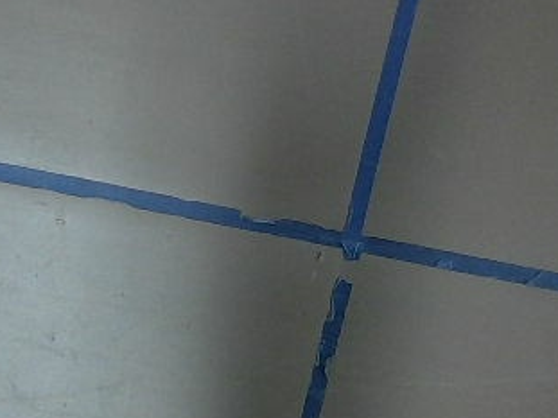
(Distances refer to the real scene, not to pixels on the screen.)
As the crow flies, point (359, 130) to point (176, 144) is 10 cm.
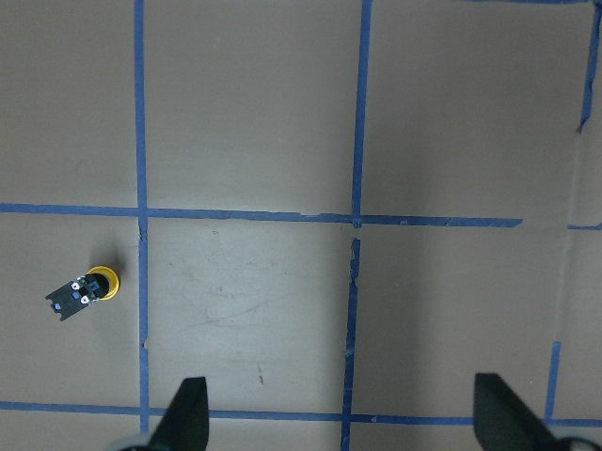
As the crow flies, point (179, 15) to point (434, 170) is 32 cm.
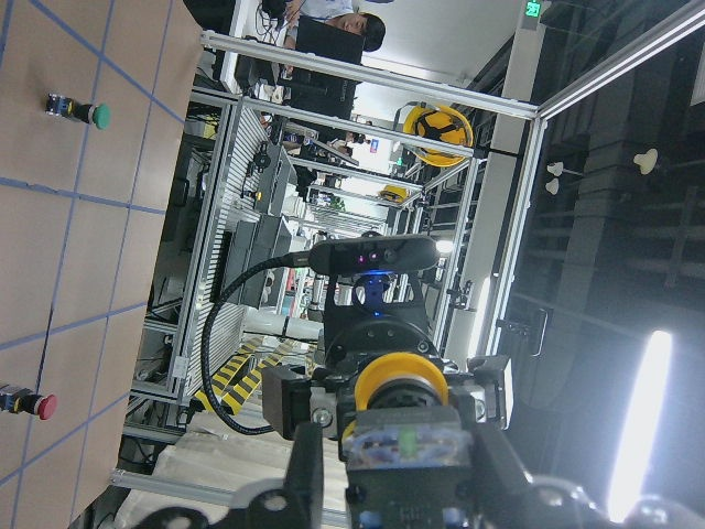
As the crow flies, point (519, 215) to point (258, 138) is 137 cm.
